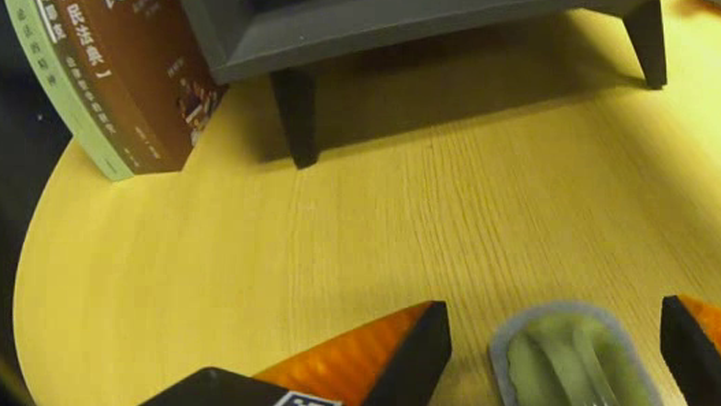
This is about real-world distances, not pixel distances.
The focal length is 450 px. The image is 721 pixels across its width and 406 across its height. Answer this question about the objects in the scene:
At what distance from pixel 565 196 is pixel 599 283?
80 mm

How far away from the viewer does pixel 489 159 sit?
326 millimetres

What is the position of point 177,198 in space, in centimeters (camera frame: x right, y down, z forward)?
(-19.2, 0.7, 42.6)

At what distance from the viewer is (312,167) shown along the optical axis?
1.277 feet

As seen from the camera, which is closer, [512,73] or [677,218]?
[677,218]

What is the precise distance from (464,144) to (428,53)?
16.5 cm

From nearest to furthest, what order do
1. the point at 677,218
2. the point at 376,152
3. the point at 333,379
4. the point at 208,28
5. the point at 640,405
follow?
the point at 333,379, the point at 640,405, the point at 677,218, the point at 208,28, the point at 376,152

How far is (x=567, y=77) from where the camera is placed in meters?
0.355

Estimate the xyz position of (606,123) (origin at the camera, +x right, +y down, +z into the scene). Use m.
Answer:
(0.196, -0.069, 0.304)

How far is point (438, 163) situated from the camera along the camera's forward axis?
34.2cm

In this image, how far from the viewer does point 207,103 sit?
50.3cm

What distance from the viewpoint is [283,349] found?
0.941 feet

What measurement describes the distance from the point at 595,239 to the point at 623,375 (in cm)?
11.1

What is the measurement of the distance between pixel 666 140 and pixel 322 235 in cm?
28.2

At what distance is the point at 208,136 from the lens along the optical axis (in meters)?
0.482

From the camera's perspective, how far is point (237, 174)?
0.419 meters

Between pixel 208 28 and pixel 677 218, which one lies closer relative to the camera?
pixel 677 218

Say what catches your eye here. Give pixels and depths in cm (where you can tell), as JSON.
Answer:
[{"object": "table", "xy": [523, 182], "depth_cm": 30.2}, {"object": "book", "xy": [112, 45]}]
